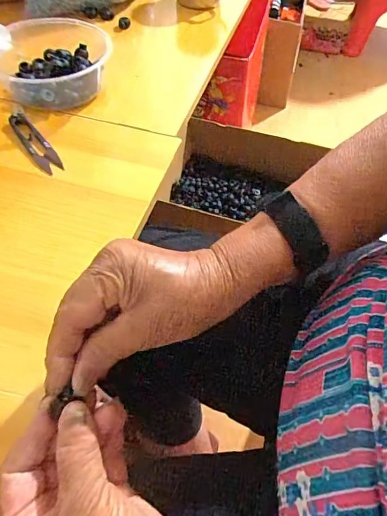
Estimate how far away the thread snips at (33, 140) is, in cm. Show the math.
Endpoints: (16, 112), (61, 170)
True size ≈ 8.0 cm
Apparent size = √((61 - 16)² + (170 - 112)²) = 73 px
Focal length ≈ 410 px
Distance from the camera = focal length · true size / apparent size = 410 · 8.0 / 73 = 44.9 cm
